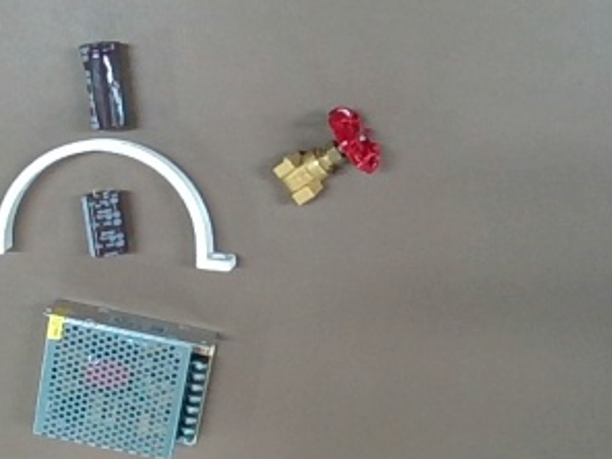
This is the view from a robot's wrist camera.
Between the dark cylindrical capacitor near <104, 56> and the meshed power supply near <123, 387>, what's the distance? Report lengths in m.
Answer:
0.247 m
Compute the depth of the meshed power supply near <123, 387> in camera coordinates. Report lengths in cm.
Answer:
61.1 cm
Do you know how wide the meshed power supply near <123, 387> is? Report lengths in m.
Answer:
0.126 m
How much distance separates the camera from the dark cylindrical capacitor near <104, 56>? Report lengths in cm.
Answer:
57.8 cm
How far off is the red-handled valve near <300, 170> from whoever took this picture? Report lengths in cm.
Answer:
58.0 cm
